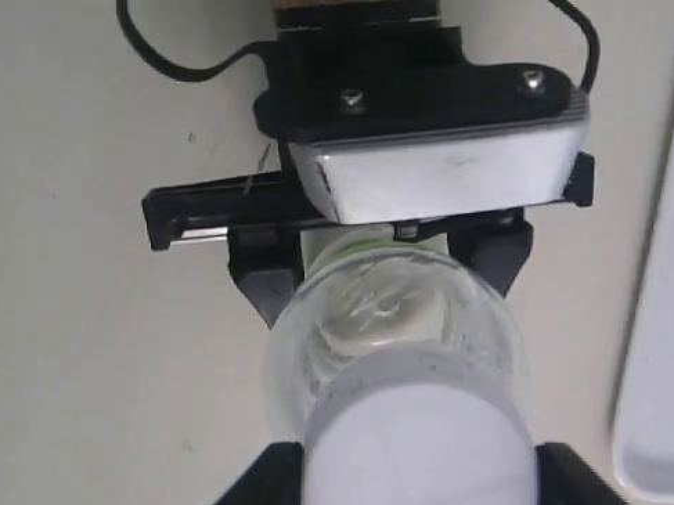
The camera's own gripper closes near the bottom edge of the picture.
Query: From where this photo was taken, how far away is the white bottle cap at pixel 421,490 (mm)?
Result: Around 99 millimetres
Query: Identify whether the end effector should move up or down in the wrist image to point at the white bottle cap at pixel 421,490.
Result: Up
